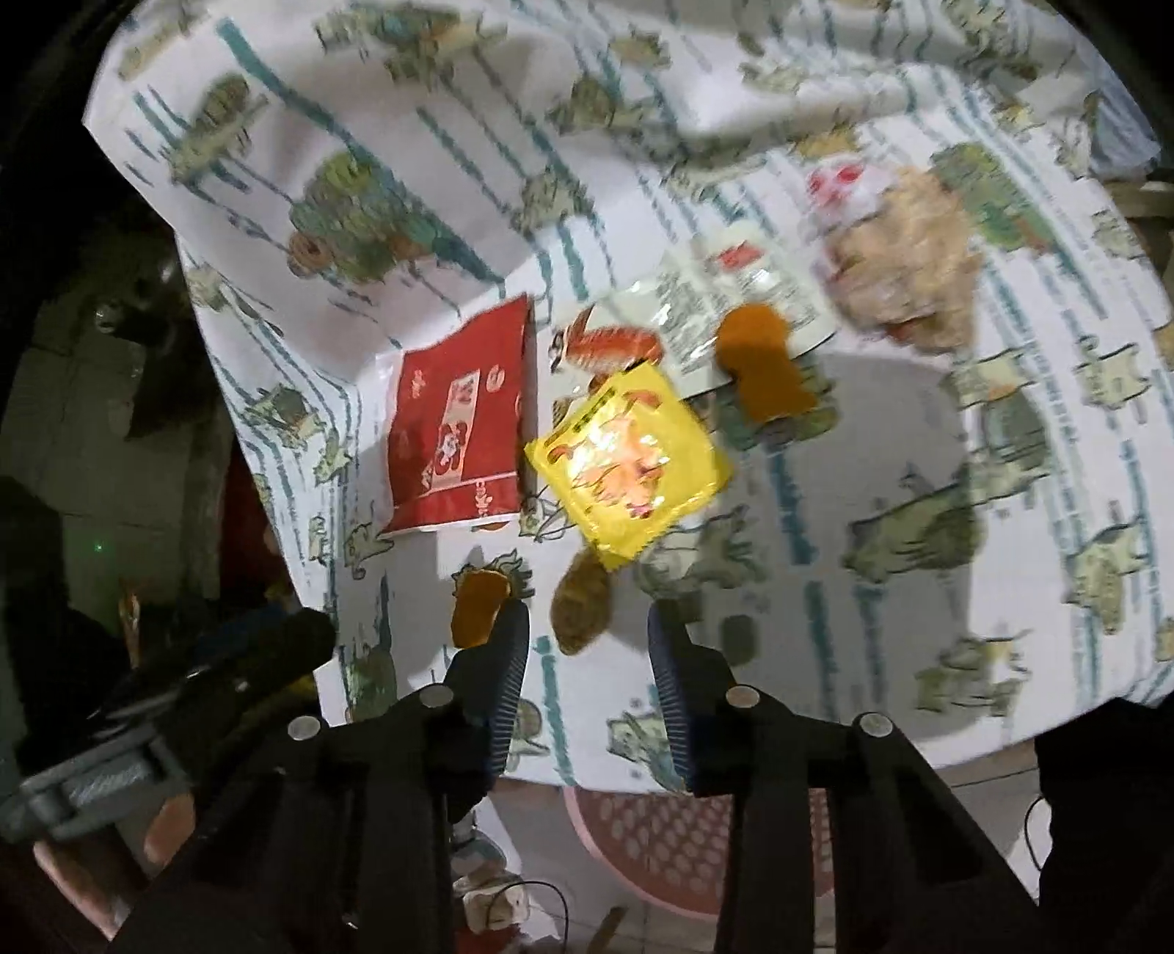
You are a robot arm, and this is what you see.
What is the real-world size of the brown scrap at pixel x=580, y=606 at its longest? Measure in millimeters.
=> Around 38mm long.
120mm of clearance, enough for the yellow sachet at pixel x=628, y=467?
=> Yep
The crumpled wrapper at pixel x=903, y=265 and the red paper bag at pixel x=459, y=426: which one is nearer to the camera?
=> The crumpled wrapper sits closer.
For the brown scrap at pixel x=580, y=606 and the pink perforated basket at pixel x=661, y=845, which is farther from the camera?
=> The pink perforated basket.
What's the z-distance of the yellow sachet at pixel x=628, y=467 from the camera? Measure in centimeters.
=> 16.0cm, roughly.
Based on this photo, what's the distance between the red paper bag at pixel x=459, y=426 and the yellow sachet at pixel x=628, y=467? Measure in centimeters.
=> Just about 9.1cm.
